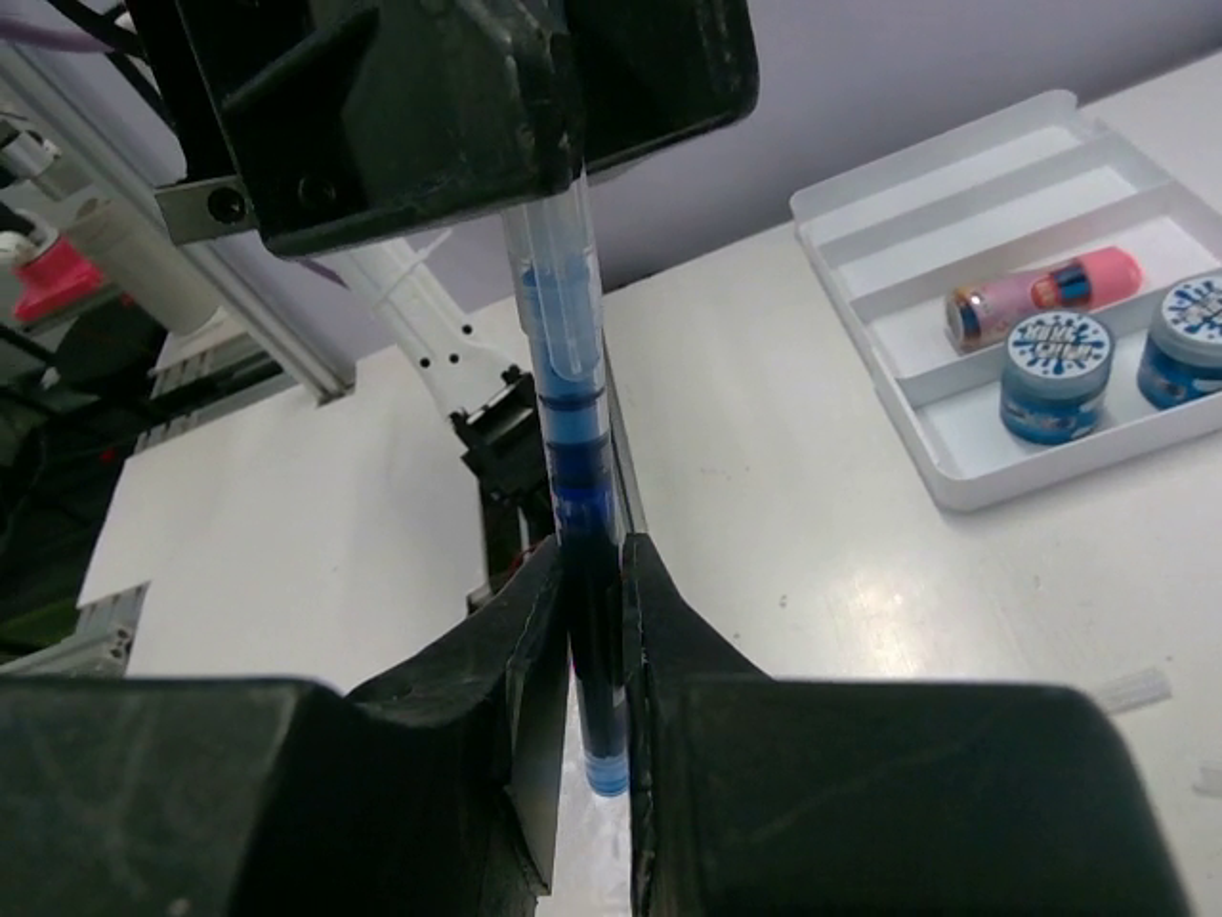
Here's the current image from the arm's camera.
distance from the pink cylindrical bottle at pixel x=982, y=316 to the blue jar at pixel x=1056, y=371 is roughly 9.5 cm
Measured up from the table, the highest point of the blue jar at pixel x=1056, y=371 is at 7.2 cm.
